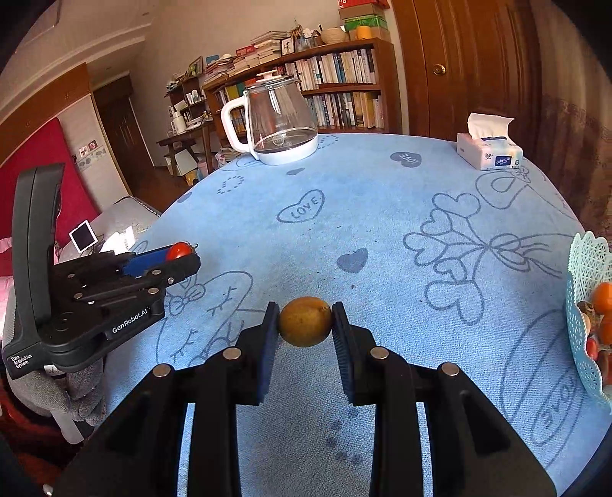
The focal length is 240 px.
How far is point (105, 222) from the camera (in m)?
1.551
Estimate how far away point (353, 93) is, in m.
1.079
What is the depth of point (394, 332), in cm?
17.6
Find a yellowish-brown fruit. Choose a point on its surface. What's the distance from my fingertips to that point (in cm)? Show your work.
Where the fingertips would meet: pixel (305, 315), depth ≈ 12.9 cm
Yellowish-brown fruit: pixel (305, 322), depth ≈ 10.6 cm
Forward = object depth − fingertip depth = 10.6 − 12.9 = -2.3 cm
Right of the fingertips ≈ 0.0 cm
Down from the fingertips ≈ -0.3 cm
Distance = √(forward² + right² + down²) = √((-2.3)² + 0.0² + (-0.3)²) = 2.3 cm
